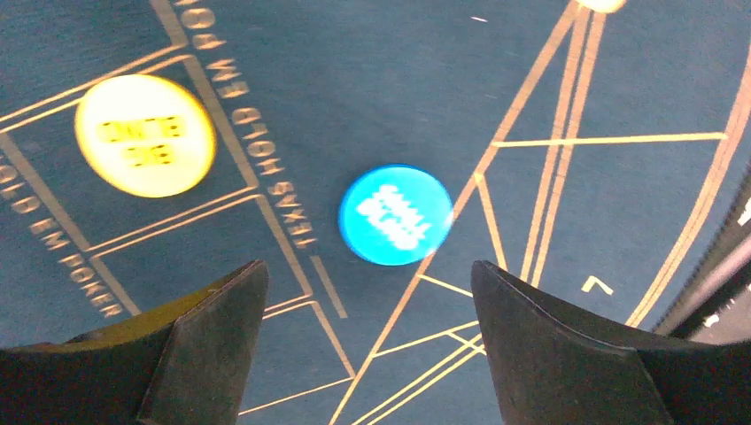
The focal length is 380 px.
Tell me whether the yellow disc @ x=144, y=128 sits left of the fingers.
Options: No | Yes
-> Yes
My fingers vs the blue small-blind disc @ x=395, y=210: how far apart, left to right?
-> 1.0 centimetres right
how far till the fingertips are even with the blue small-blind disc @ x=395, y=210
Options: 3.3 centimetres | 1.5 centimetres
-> 3.3 centimetres
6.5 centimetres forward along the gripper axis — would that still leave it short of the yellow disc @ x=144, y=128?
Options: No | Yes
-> No
